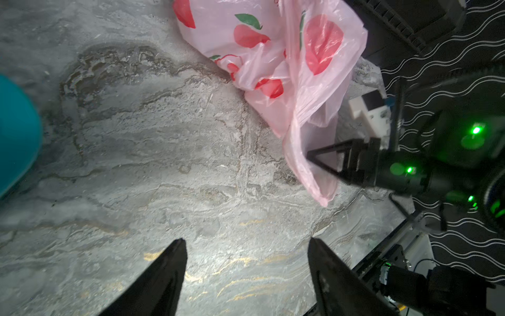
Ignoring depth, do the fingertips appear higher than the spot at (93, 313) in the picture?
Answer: yes
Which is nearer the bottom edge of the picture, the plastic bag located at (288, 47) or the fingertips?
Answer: the fingertips
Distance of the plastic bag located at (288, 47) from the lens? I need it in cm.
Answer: ~20.0 cm
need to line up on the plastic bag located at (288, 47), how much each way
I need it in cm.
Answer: right 4.5 cm; up 9.4 cm
